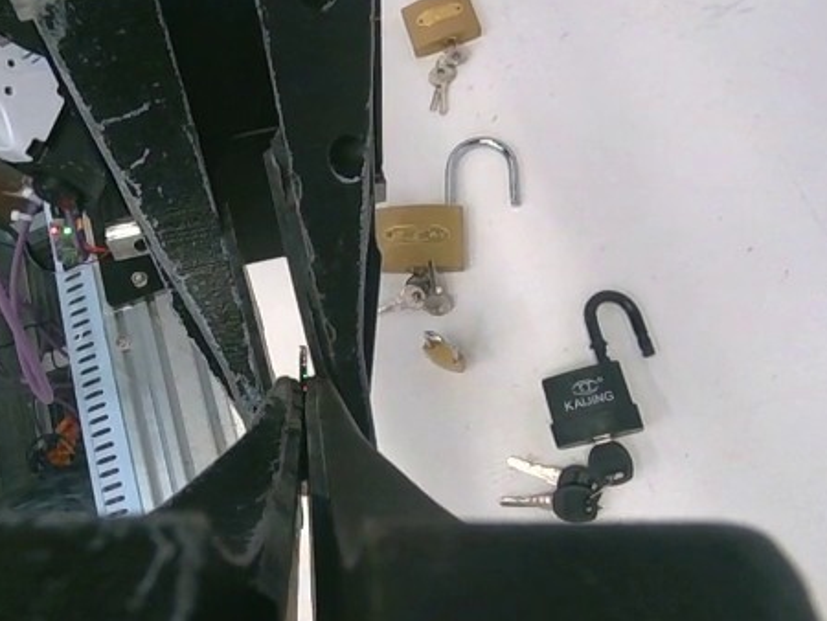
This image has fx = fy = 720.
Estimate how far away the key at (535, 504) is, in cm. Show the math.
Actual size ~ 6.3 cm
Edge pixels: (500, 504), (598, 504)
Size in pixels = 598 - 500 = 98 px
Depth = focal length * actual size / size in pixels = 720 * 6.3 / 98 = 46.3 cm
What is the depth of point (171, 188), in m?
0.140
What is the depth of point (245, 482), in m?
0.090
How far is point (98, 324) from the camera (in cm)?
61.3
